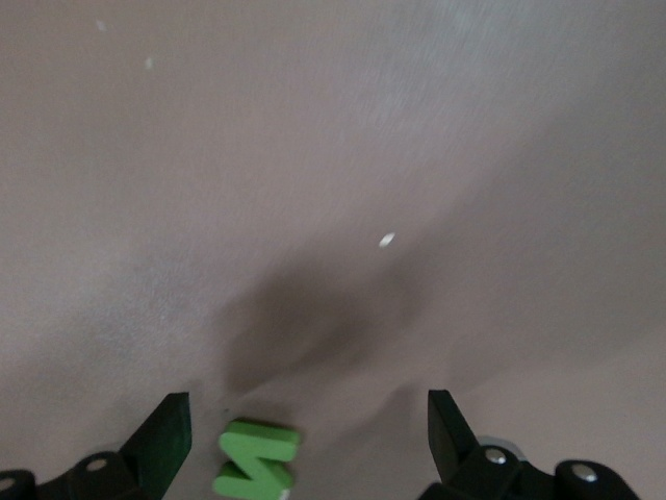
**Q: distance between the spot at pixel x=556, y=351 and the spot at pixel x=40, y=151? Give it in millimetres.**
221 millimetres

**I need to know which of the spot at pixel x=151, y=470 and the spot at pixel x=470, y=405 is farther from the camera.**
the spot at pixel x=470, y=405

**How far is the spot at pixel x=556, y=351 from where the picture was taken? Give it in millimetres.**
163 millimetres

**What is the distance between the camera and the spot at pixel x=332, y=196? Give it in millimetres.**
156 millimetres

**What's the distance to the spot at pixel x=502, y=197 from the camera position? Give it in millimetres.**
154 millimetres

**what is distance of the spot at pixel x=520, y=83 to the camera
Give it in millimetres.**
148 millimetres

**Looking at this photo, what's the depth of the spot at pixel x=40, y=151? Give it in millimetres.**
157 millimetres

